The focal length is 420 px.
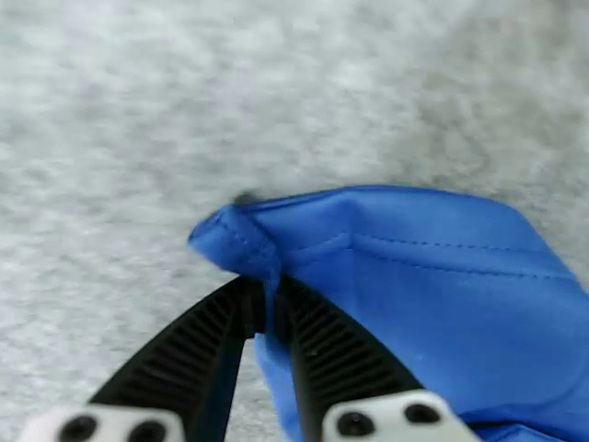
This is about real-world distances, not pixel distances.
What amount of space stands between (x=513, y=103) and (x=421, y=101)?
0.023m

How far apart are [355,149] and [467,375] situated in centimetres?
10.1

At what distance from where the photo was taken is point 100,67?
9.4cm

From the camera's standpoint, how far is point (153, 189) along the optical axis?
113 millimetres

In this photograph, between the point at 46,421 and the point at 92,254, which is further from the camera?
the point at 92,254

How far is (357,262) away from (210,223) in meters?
0.047

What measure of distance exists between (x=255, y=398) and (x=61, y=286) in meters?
0.087

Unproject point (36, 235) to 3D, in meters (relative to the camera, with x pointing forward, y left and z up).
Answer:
(0.120, 0.070, -0.005)

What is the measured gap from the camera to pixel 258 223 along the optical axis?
120mm

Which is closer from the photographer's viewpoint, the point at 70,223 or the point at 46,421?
the point at 46,421

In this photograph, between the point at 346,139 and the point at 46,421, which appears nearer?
the point at 46,421

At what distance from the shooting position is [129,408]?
79mm

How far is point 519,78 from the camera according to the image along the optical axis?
10.1 cm

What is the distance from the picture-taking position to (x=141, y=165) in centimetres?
10.8

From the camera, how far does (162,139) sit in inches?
4.11

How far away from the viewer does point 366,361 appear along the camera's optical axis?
0.302ft

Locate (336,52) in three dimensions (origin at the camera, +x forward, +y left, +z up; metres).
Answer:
(0.095, -0.012, 0.037)

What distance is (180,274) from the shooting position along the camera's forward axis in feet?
0.433

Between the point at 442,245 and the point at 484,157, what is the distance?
0.091 feet

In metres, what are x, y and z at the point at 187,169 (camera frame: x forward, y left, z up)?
(0.110, 0.025, 0.012)

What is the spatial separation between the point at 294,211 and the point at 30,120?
2.74 inches
